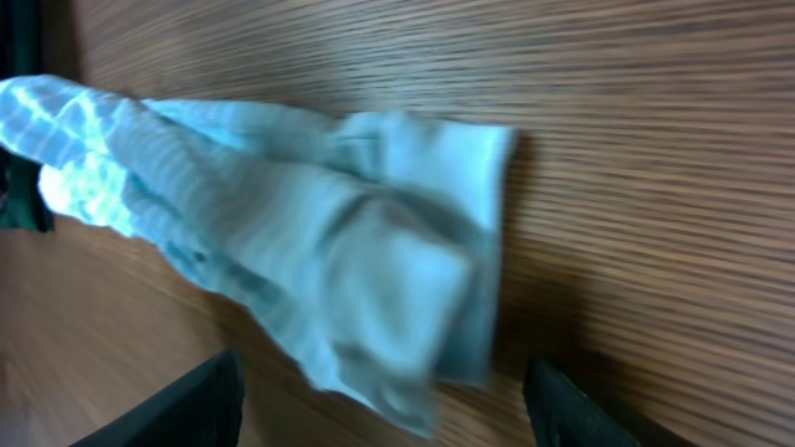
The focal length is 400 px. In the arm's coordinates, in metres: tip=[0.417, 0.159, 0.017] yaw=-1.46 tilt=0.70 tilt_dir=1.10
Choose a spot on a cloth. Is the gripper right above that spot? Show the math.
Cloth: at (321, 216)
Going straight down, the gripper lands at: (392, 370)
Gap right in the picture ≈ -0.027 m
Gap up in the picture ≈ 0.035 m
Picture right, in the arm's axes = (cos(yaw), sin(yaw)) = (cos(-1.46), sin(-1.46)) = (0.111, -0.994)
Picture up, in the arm's axes = (-sin(yaw), cos(yaw)) = (0.994, 0.111)
Move = gap right · picture right + gap up · picture up = -0.027 · (0.111, -0.994) + 0.035 · (0.994, 0.111) = (0.032, 0.031) m
New position = tip + move = (0.417, 0.159) + (0.032, 0.031) = (0.449, 0.190) m
Length of the move = √(0.032² + 0.031²) = 0.045 m
Lined up (within 0.02 m)? 0.045 ≥ 0.02, so no
